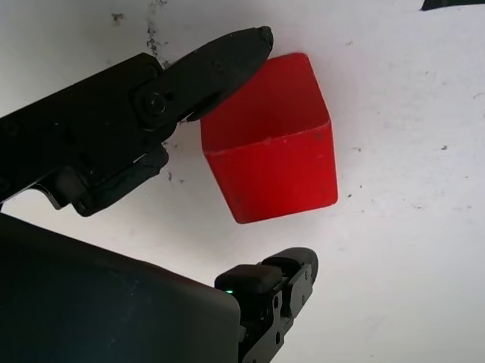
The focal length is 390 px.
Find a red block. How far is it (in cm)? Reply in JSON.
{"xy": [268, 147], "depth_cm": 13.5}
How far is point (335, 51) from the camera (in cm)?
15.8
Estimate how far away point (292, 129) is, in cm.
13.2
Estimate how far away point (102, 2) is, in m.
0.143
